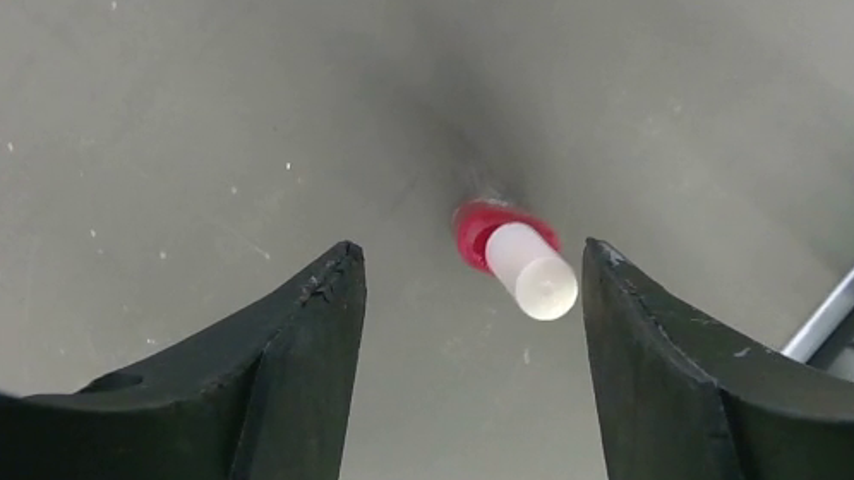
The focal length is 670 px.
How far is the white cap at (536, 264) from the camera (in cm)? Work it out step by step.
Physical span ≈ 1.4 cm
Edges: (509, 290), (553, 249)
Apparent span = √((553 - 509)² + (290 - 249)²) = 60 px
Depth = focal length · physical span / apparent span = 670 · 1.4 / 60 = 15.6 cm
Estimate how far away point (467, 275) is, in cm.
23.7
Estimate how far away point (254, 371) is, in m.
0.081
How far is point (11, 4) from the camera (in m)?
0.215
